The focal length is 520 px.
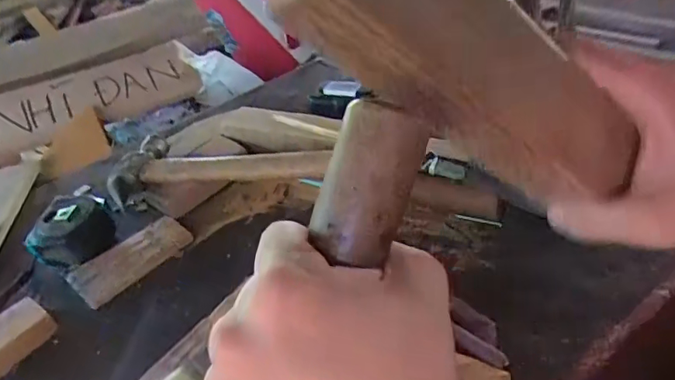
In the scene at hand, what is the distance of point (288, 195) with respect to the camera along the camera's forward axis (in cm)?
54.8

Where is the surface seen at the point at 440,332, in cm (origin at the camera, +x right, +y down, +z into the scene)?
(3.5, 4.8, 17.7)

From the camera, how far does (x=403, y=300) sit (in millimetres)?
178

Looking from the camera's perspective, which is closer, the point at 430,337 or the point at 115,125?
the point at 430,337

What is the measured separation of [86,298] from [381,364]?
0.385m

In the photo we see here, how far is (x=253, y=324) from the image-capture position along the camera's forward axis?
16.1cm

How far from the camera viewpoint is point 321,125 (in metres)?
0.541

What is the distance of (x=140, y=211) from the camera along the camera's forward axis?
0.575m

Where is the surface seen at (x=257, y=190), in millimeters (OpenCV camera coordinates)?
(-83, 0, 548)

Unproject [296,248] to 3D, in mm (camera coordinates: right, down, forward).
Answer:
(-14, 20, 176)

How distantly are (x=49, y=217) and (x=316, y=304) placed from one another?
437 mm

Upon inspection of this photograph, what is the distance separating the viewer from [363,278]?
177 mm

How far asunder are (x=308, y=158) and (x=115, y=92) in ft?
1.481

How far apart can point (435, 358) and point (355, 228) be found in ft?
0.167

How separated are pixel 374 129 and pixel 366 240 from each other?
39mm

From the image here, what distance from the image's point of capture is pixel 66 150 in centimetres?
77.5

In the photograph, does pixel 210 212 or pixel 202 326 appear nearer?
pixel 202 326

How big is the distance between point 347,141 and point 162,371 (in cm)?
26.6

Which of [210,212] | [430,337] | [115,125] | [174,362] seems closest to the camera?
[430,337]

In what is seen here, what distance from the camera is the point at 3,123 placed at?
2.457ft

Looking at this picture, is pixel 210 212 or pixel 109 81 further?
pixel 109 81

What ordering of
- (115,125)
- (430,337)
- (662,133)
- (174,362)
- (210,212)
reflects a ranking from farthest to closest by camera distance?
(115,125), (210,212), (174,362), (662,133), (430,337)

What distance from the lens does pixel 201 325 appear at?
0.394 metres
